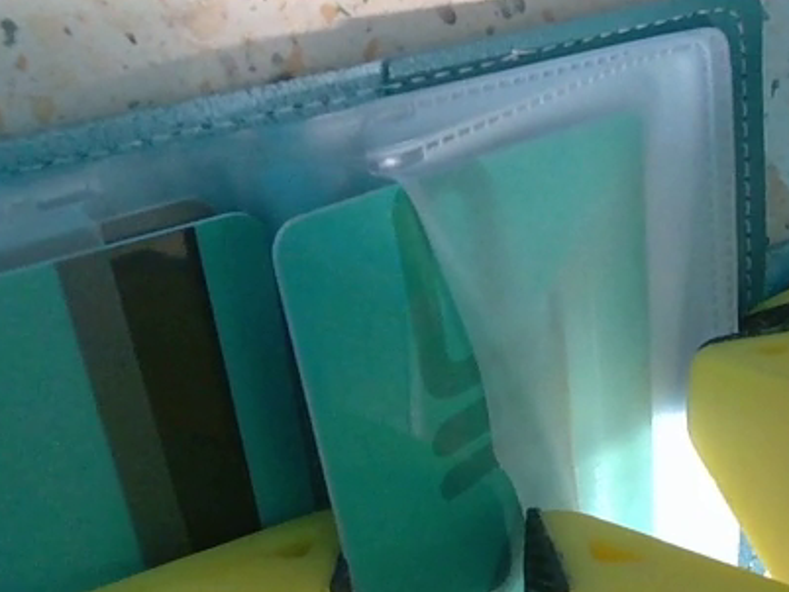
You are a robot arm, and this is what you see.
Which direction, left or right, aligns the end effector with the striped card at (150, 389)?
My answer: left.
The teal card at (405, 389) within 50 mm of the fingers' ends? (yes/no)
Yes.
